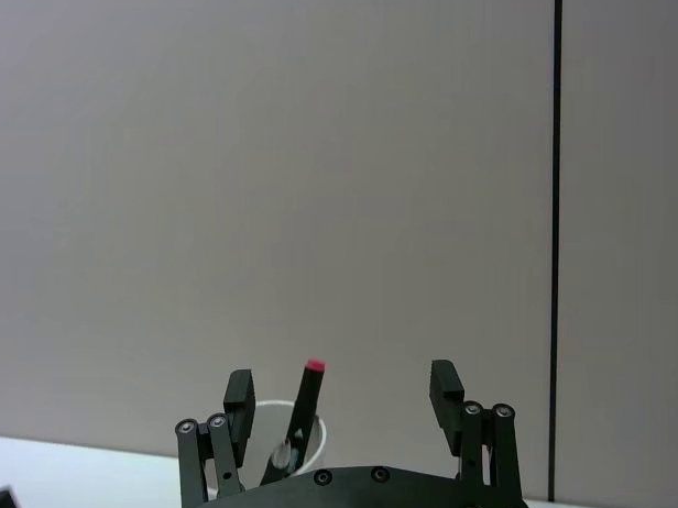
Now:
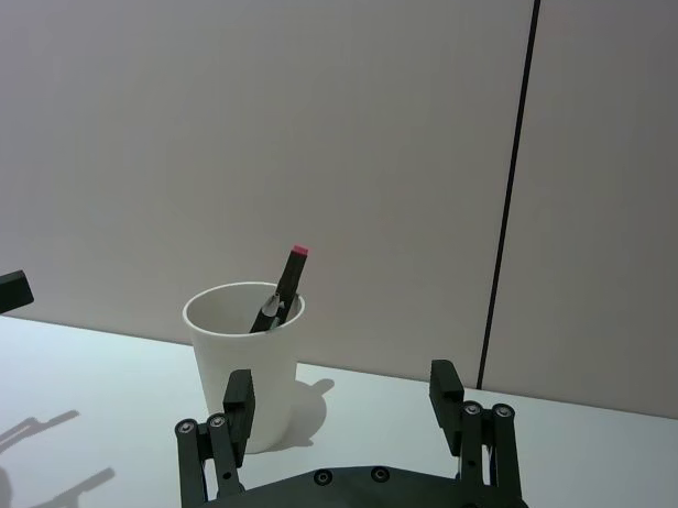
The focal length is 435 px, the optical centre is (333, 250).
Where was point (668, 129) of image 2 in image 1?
out of view
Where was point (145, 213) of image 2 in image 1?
[157, 323]
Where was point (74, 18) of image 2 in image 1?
[71, 132]
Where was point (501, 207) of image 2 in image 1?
[556, 291]
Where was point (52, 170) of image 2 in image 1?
[60, 285]
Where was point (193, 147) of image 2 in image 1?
[199, 251]
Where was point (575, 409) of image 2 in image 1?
out of view
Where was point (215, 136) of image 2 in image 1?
[221, 237]
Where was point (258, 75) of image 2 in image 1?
[260, 169]
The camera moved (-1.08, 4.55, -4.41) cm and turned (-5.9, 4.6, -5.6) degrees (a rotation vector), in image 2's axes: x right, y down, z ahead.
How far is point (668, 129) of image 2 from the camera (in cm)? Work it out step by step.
In image 1: out of view, so can't triangulate
Estimated depth ≈ 30.5 cm
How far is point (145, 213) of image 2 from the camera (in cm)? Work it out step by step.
In image 1: (157, 323)
Lens distortion: small
Corrected for the turn = (157, 323) rotated by (5.9, -4.6, 5.6) degrees = (113, 260)
Disparity in y = 260 - 213 = 47 px
Pixels from centre = 260 - 250 = 10 px
Depth = (focal length · move down - pixels from centre · move ahead) / disparity = (435 · 4.55 - 10 · (-4.41)) / 47 = (1979.25 - (-44.1)) / 47 = 2023.35 / 47 = 43.0 cm
